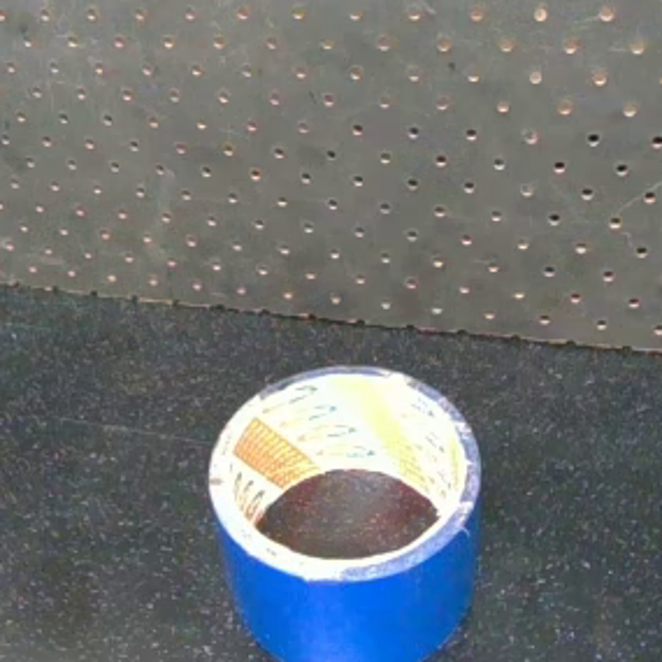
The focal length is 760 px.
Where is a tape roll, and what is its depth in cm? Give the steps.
Position in the image: (375, 607)
Edge pixels: (217, 514), (477, 514)
Apparent size = 477 - 217 = 260 px
Actual size ~ 8.0 cm
Depth = focal length * actual size / apparent size = 760 * 8.0 / 260 = 23.4 cm
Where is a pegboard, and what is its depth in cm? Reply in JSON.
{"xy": [621, 96], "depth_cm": 31.8}
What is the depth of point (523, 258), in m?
0.36
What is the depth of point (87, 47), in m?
0.37
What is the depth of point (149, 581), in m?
0.27
